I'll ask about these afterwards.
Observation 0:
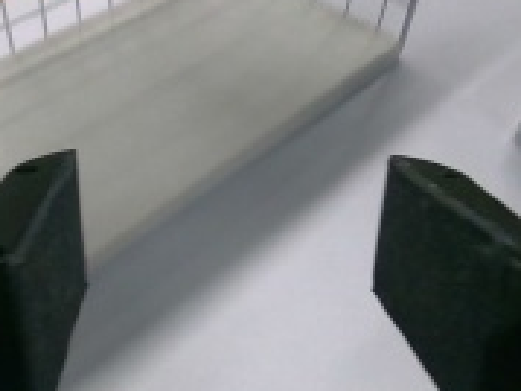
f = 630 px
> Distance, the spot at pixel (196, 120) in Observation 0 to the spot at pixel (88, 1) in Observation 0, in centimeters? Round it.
15
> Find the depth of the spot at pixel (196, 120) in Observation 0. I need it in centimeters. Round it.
34
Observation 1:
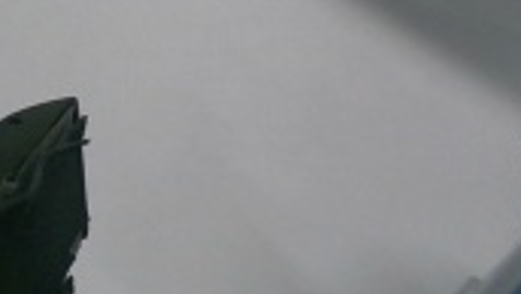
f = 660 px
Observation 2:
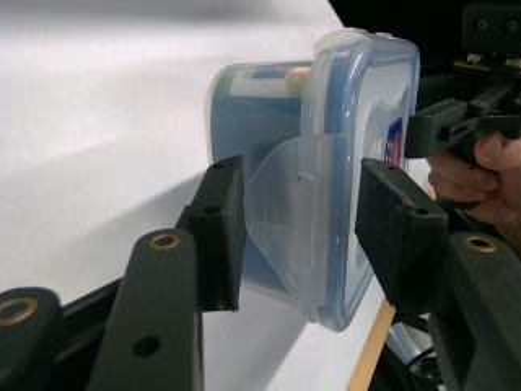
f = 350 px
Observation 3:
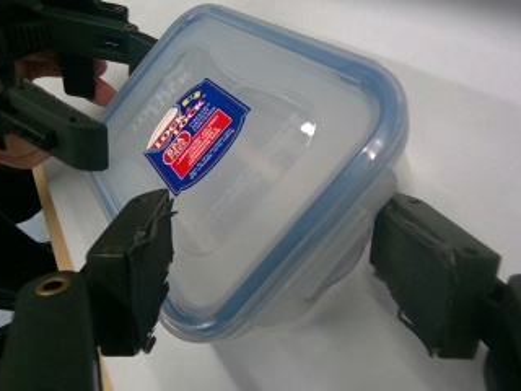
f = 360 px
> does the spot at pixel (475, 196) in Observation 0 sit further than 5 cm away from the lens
Yes.
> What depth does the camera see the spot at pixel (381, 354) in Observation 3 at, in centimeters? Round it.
11
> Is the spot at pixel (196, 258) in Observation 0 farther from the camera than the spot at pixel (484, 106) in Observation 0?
No.
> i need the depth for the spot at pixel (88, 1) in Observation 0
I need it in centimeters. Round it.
42
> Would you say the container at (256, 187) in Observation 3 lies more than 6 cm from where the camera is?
Yes.
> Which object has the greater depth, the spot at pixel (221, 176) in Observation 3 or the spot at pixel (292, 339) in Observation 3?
spot at pixel (292, 339) in Observation 3
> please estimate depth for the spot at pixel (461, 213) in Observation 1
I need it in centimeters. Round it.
17
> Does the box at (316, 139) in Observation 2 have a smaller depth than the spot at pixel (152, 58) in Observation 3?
Yes.
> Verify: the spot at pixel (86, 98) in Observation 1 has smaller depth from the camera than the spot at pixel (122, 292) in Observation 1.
No.
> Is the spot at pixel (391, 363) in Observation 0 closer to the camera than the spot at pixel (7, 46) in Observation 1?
No.
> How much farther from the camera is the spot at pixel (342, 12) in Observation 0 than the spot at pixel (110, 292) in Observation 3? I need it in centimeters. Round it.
37
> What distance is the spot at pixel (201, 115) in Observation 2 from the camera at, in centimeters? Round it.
20
